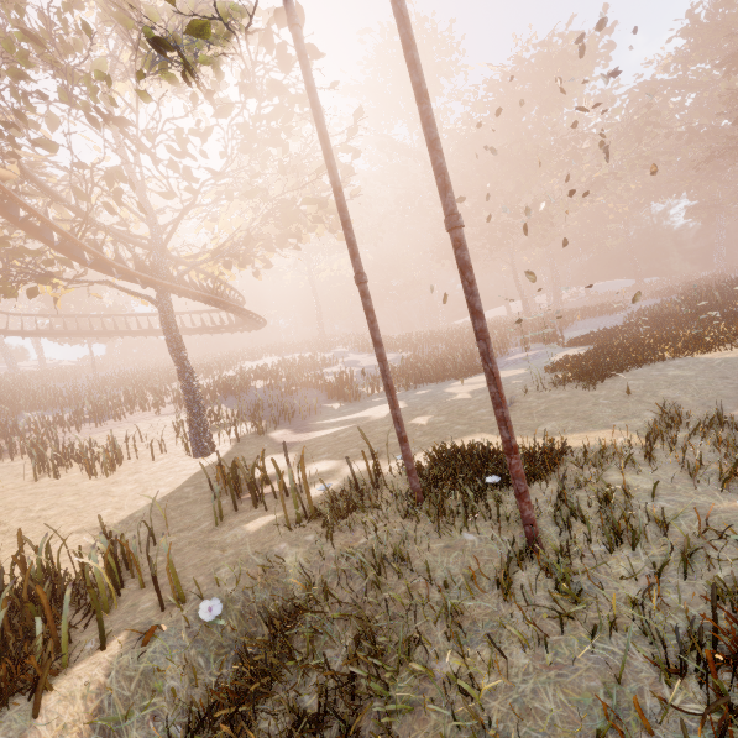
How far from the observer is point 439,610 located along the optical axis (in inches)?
161

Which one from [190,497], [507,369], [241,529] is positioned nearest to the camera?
[241,529]

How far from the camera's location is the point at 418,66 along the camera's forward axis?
427cm

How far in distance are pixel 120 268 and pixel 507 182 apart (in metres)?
52.8

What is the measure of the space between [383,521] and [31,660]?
4.25 meters

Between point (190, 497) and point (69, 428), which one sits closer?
point (190, 497)

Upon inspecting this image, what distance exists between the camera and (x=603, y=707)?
2611mm

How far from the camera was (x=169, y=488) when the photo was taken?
11.9m

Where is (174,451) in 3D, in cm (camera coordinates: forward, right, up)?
(1541, -762, -325)

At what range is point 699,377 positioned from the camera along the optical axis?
33.5ft

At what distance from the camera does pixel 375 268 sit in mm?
55245

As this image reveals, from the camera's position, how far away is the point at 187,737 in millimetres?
3892

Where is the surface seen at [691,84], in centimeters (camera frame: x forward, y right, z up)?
(5162, 4160, 3671)

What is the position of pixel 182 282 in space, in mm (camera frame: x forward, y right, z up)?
(17404, -8285, 3837)

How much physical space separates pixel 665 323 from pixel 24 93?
26811mm

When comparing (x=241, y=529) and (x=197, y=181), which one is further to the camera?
(x=197, y=181)

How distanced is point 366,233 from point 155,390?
32.1 meters

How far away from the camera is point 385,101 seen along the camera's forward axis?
170 ft

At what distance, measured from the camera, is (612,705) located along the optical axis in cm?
260

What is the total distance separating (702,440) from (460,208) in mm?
46068

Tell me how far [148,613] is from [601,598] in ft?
18.2

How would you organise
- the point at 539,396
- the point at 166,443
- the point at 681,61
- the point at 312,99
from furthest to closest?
the point at 681,61, the point at 166,443, the point at 539,396, the point at 312,99

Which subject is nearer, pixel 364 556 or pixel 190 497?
pixel 364 556
